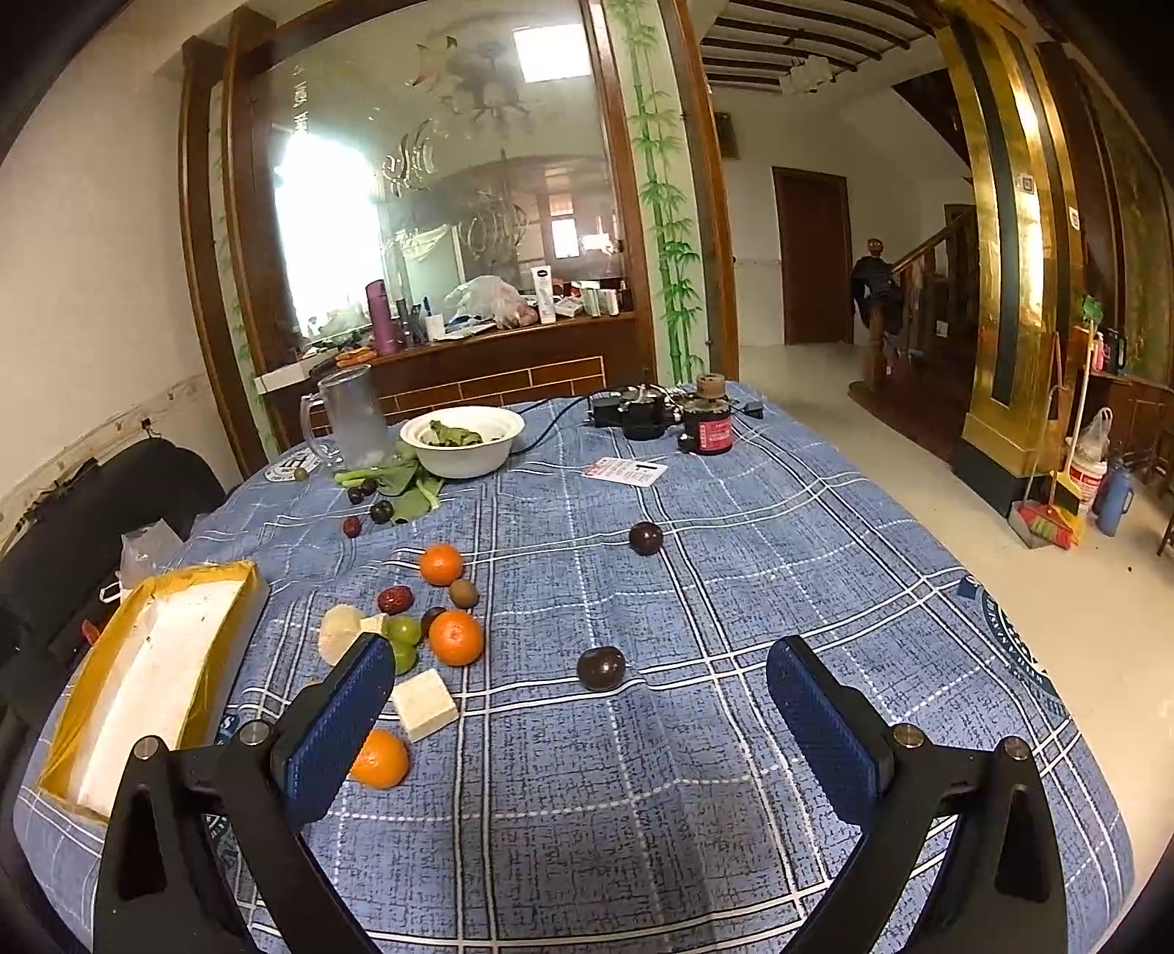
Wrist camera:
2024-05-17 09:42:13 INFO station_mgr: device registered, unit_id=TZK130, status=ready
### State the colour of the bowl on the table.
The bowl is white.

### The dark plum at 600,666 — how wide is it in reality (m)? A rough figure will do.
0.03m

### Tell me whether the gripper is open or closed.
Open

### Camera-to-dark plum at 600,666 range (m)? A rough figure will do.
0.24m

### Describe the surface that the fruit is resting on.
The fruit is on a table covered with a blue cloth patterned with white lines.

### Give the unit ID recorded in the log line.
TZK130

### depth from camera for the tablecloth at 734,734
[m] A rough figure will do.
0.21m

